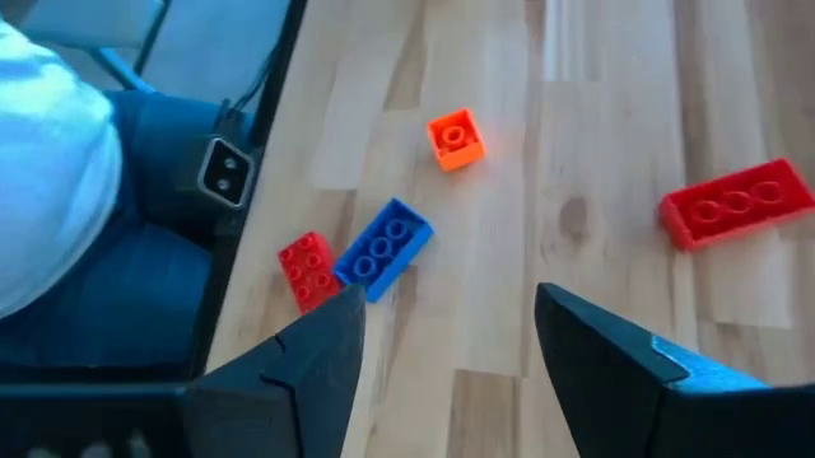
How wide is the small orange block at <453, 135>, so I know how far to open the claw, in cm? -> 3.2 cm
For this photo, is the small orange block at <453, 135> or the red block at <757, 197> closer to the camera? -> the red block
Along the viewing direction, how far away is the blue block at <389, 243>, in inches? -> 10.6 in
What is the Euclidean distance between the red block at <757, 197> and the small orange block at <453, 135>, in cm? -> 17.8 cm
